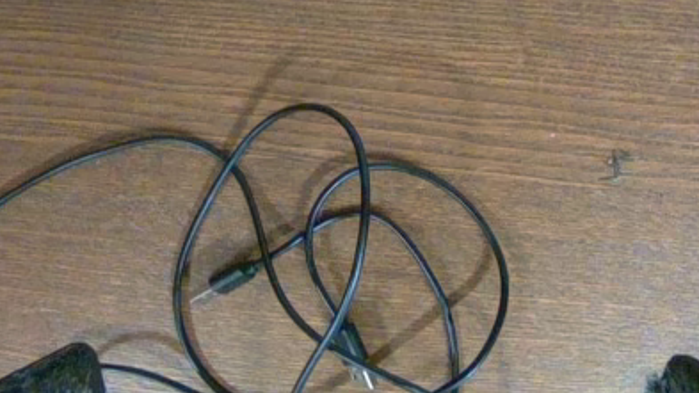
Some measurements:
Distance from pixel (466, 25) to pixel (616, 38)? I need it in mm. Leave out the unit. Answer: 68
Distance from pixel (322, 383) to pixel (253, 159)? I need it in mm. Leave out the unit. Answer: 109
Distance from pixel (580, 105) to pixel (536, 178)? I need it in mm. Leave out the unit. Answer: 39
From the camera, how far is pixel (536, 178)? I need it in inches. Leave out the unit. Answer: 10.1
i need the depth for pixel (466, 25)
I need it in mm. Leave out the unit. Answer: 260
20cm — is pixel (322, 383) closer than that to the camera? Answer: no
